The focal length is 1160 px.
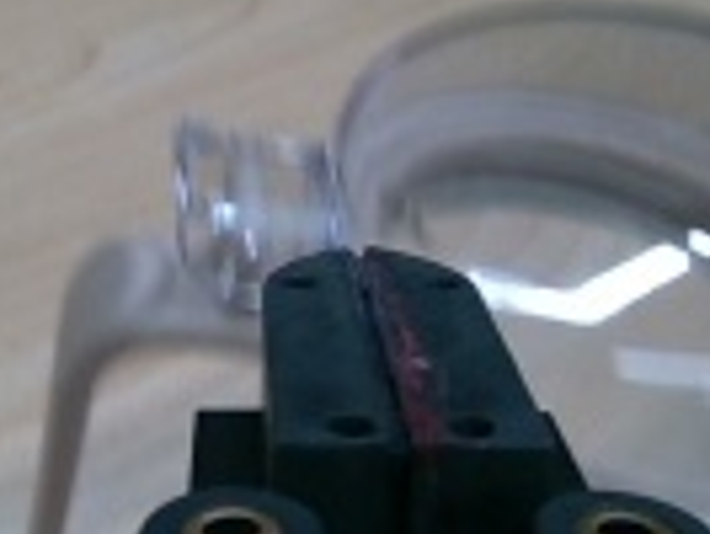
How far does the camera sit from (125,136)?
0.304 metres

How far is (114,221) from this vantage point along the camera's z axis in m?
0.277

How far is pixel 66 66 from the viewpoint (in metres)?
0.322

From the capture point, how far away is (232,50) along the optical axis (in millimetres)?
347

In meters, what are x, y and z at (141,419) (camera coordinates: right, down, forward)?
(-0.044, 0.031, 0.231)

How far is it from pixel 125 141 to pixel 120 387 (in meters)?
0.089

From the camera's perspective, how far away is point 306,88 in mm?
340

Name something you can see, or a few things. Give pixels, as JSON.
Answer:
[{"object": "small knob", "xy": [253, 189]}, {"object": "clear lid", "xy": [691, 216]}]

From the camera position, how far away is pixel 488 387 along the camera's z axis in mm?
89

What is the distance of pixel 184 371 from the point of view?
9.61 inches

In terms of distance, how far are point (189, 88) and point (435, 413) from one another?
0.256 meters

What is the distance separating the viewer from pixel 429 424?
0.272ft

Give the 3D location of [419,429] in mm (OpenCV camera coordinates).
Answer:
(4, 11, 82)
